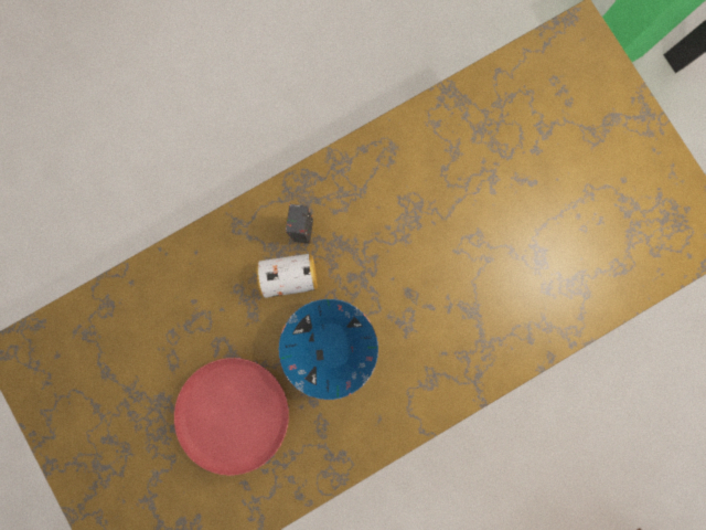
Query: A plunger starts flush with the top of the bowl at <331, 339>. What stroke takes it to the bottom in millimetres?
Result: 92mm
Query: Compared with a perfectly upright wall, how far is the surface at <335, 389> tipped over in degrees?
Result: 25 degrees
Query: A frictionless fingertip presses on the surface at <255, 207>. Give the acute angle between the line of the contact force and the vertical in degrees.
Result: 0 degrees
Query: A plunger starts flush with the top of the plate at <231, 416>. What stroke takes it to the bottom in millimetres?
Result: 23mm
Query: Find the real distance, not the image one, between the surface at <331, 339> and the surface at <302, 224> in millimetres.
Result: 257mm
